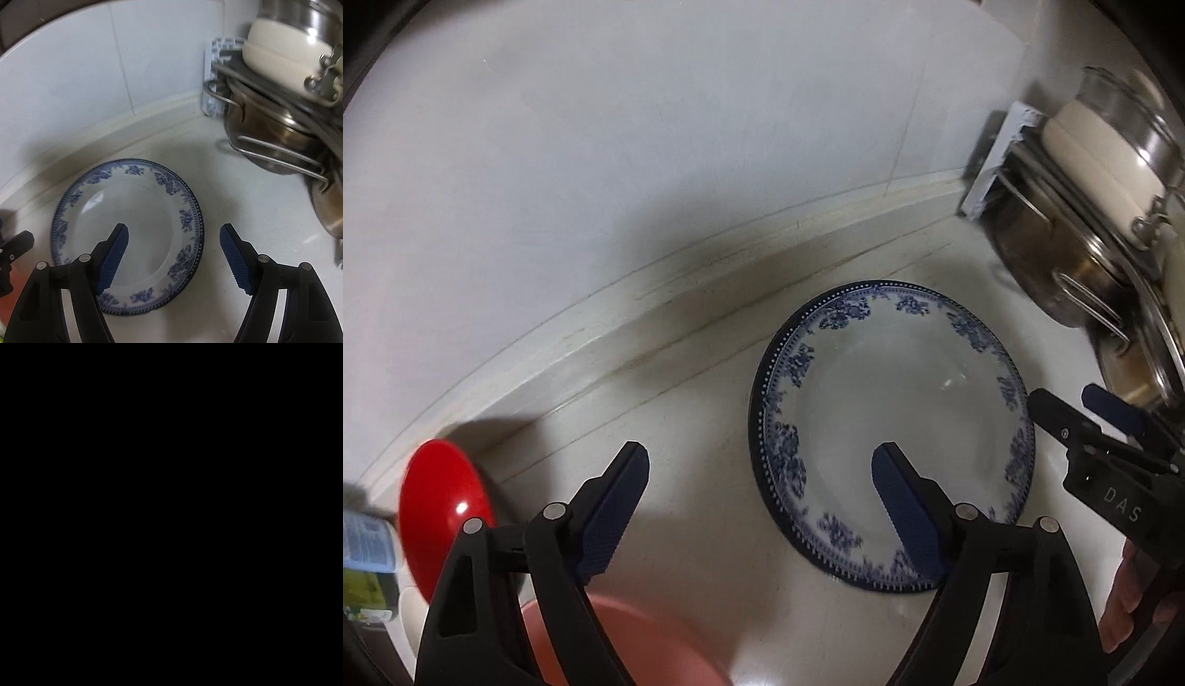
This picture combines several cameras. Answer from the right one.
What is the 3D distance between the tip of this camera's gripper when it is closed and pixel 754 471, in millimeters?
46

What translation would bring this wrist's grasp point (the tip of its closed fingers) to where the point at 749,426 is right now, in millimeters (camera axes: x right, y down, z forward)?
(-6, 3, 48)

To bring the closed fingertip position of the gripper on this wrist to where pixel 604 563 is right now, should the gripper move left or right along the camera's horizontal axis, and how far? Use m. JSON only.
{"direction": "left", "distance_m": 0.043}

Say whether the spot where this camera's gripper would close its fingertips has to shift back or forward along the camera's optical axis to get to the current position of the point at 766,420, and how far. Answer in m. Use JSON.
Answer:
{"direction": "forward", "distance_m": 0.050}

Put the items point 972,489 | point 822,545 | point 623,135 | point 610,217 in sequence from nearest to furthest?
point 623,135 < point 610,217 < point 822,545 < point 972,489

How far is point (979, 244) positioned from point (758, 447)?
0.322 m

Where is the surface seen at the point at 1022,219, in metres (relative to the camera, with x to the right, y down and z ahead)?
(0.261, -0.139, 0.220)

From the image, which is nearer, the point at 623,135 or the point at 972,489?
the point at 623,135

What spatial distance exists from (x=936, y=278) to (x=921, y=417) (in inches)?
5.35

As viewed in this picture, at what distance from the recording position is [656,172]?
12.4cm

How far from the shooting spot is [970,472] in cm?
17.8

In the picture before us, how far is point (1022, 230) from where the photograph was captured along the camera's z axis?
0.735ft

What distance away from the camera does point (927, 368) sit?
8.39 inches

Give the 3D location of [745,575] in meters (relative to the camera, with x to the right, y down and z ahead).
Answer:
(-0.008, 0.121, 0.153)

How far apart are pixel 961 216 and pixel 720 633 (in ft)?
1.477

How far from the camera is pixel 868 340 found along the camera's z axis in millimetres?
220

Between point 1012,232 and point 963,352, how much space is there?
0.554ft

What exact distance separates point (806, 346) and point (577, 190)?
0.158 metres

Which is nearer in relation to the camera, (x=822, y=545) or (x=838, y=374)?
(x=822, y=545)

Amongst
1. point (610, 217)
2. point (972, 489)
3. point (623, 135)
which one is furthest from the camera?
point (972, 489)

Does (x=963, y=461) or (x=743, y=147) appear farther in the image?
(x=963, y=461)

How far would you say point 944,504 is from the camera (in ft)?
0.234

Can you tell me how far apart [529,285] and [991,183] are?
15.63 inches

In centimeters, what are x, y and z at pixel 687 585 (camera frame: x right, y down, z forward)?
(-4.2, 12.9, 14.8)

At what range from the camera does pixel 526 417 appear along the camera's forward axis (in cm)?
17.8

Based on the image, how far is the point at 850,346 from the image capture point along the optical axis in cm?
21.7

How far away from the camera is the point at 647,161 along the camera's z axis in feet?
0.384
